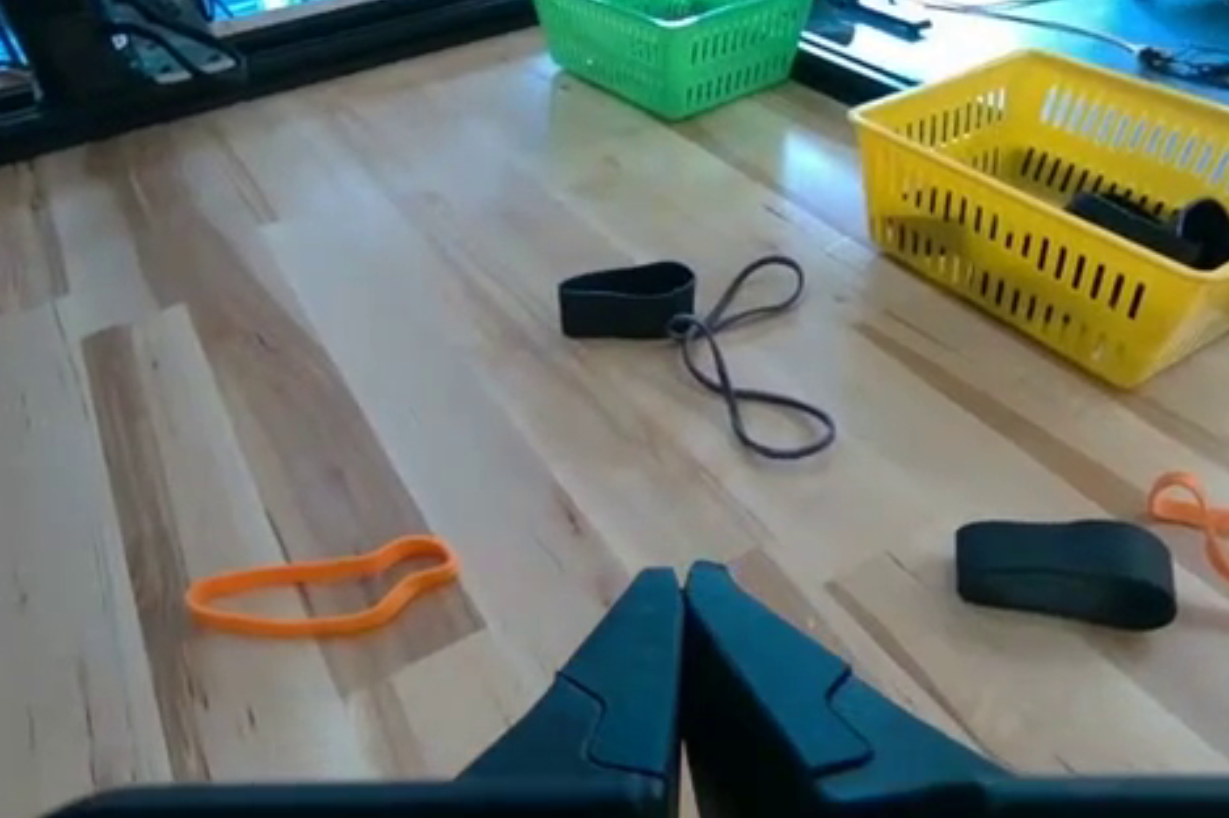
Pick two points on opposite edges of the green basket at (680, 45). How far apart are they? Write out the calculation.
True size ~ 14.9 cm
Edges: (551, 52), (795, 52)
Apparent size = 795 - 551 = 244 px
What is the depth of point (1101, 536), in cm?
22.6
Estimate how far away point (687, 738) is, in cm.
8.8
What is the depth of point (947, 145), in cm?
37.0
